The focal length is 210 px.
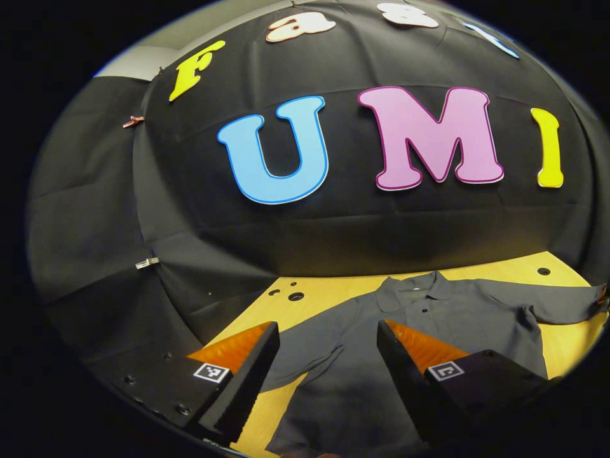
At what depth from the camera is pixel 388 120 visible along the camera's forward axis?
38.8cm

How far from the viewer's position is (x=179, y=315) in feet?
2.125

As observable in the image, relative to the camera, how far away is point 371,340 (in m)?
0.354

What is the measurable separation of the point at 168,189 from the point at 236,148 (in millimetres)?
399

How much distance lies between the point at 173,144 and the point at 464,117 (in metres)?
0.965

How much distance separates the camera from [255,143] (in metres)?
0.522

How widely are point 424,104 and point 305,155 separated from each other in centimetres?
34.4

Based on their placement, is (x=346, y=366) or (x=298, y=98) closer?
(x=346, y=366)

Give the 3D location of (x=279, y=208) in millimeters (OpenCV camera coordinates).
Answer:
(-75, -70, 600)

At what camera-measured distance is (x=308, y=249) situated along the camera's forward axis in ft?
2.137

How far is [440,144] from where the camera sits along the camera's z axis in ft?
1.205

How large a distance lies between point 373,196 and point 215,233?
57.9cm

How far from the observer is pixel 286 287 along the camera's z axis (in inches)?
27.38

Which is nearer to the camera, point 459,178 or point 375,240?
point 459,178

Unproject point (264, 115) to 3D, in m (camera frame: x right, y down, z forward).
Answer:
(-0.123, -0.362, 0.486)

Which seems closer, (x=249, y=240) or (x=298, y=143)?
(x=298, y=143)

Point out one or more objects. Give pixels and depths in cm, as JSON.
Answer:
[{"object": "yellow wooden table", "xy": [333, 289], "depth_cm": 61.4}, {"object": "dark grey polo shirt", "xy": [460, 317], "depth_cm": 32.6}]

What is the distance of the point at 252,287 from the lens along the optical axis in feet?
2.615
